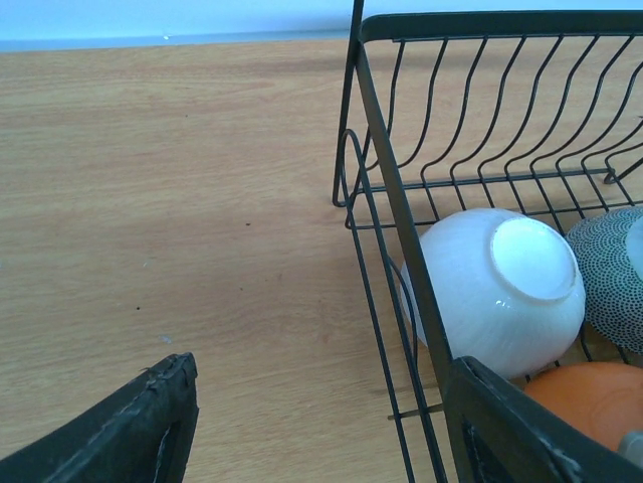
**Distance between the surface at 280,435 and the white bowl at 492,287 please
Give it in cm. No need to be exact.**
Approximately 16 centimeters.

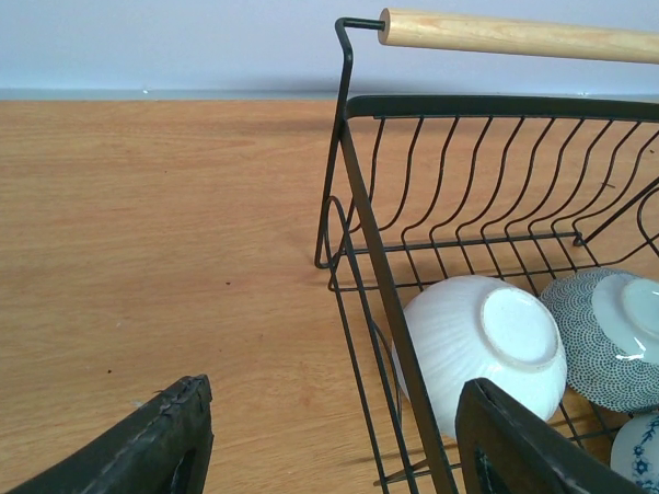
**Distance between the surface at 483,174 and the rack at 357,176 please
Give it in cm. No need to be exact.**
Approximately 30 centimeters.

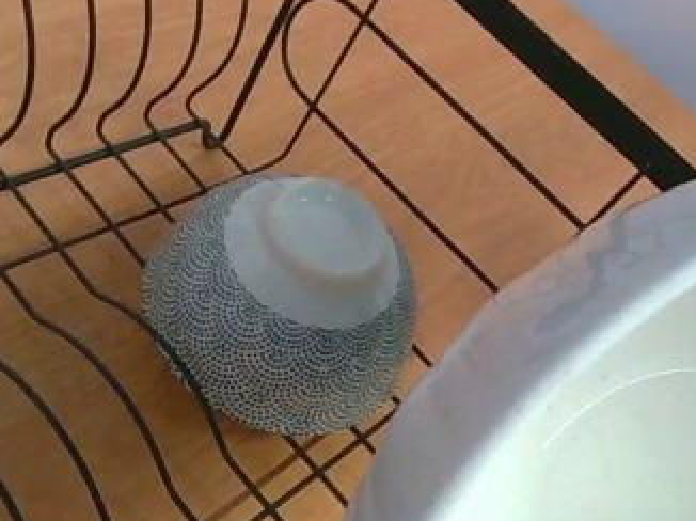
**Distance between the surface at 673,37 and the blue-grey patterned bowl at 280,304 please
Give it in cm. No need to be exact.**
Approximately 60 centimeters.

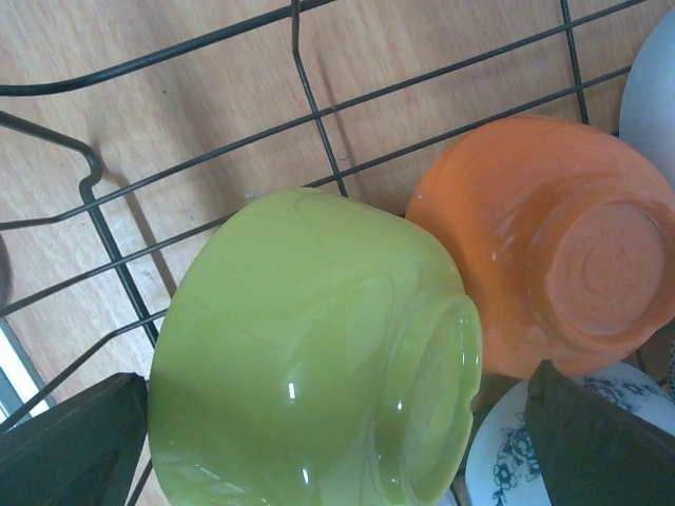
**Distance between the patterned bowl at 496,464 and the lime green bowl at 306,358 please
Give it in cm. No need to be exact.**
Approximately 15 centimeters.

